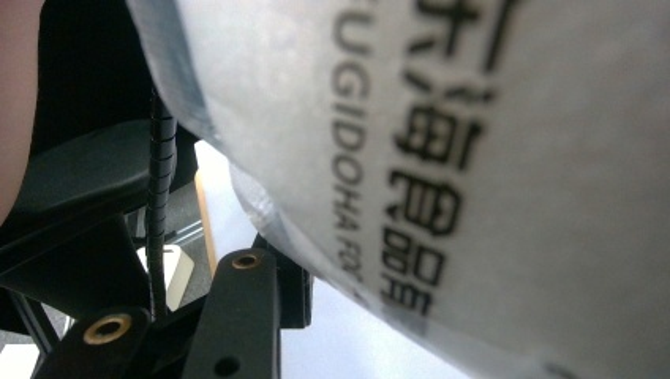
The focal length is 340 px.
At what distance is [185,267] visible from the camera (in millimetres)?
1103

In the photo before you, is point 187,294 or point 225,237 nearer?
point 225,237

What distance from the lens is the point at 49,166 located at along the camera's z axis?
0.745 ft

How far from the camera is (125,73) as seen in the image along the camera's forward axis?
10.08 inches

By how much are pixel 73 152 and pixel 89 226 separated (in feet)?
0.205

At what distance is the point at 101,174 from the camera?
21.2 centimetres

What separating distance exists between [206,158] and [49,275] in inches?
6.26

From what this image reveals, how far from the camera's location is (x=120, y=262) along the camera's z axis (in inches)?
10.28

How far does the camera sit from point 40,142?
0.820ft

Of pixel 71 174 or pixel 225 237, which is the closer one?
pixel 71 174

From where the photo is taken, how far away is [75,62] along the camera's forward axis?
0.783 ft

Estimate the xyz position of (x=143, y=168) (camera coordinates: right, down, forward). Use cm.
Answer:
(-11.9, -1.4, 21.2)

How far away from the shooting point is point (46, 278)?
0.768 ft

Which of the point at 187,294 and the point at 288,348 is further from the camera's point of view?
the point at 187,294

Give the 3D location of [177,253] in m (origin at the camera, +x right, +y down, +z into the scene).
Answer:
(-0.497, 0.202, 1.092)

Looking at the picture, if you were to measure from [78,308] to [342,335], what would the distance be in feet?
0.705

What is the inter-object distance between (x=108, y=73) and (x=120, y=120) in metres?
0.035
